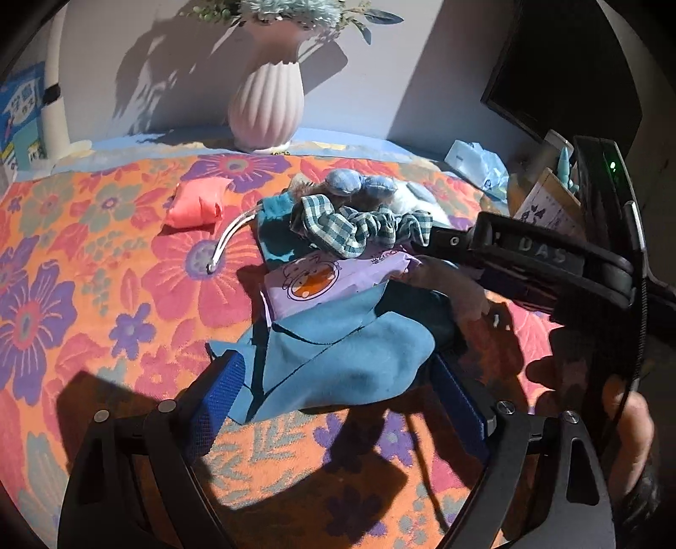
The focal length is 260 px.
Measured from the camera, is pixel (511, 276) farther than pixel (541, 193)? no
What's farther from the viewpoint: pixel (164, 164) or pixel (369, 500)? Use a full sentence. Comparing how far pixel (164, 164) and pixel (369, 500) are from the camera, the farther is pixel (164, 164).
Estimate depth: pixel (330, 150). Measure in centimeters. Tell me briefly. The image puts pixel (330, 150) at a depth of 31.5 centimeters.
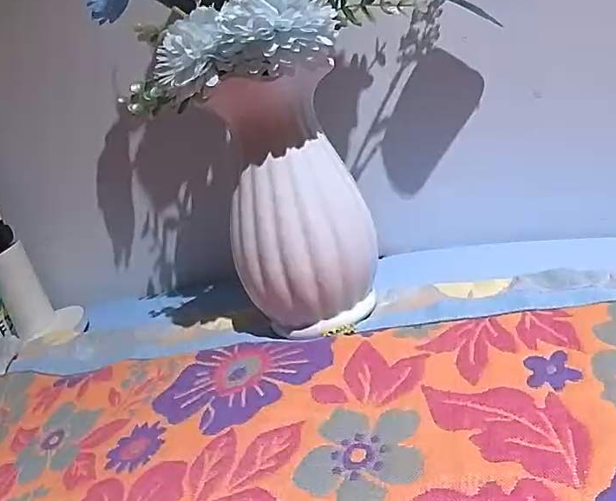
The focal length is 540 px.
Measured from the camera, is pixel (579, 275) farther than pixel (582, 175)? no
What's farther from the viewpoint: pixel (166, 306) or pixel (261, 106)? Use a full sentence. Comparing how far pixel (166, 306) and pixel (261, 106) are from the camera, the farther is pixel (166, 306).
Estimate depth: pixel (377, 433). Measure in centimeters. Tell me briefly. The image puts pixel (377, 433) at a depth of 22.7 centimeters.
